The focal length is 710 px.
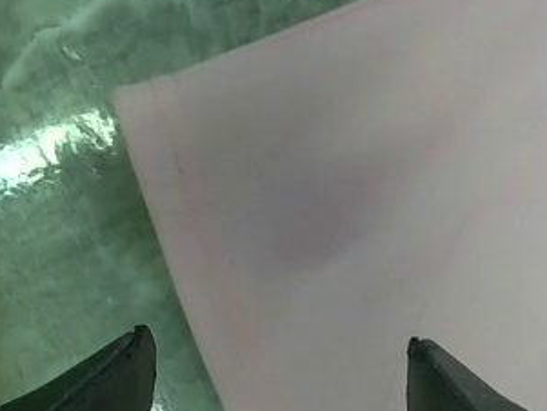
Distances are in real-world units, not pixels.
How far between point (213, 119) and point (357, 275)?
0.217 ft

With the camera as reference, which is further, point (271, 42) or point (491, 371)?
point (491, 371)

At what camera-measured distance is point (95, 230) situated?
0.211 m

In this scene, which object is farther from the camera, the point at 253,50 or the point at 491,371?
the point at 491,371

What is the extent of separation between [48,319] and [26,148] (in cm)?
5.0

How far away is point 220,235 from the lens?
217 mm

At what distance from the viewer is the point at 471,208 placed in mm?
229

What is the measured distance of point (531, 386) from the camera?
0.791 feet

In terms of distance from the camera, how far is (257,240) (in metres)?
0.219

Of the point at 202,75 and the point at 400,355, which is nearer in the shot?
the point at 202,75

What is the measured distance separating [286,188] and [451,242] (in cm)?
5.8

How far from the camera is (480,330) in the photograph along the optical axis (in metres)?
0.235

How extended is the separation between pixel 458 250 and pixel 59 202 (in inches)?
4.92

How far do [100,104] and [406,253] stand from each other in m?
0.103

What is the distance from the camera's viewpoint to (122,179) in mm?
210

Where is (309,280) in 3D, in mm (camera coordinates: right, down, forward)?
(12, 24, 223)

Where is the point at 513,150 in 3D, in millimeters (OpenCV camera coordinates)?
(77, -18, 228)

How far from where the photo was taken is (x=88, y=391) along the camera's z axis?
0.107 metres

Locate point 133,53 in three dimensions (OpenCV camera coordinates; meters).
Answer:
(-0.039, -0.042, 0.206)

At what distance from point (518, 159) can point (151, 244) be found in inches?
4.71

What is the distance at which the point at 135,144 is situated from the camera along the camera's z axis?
0.209 meters
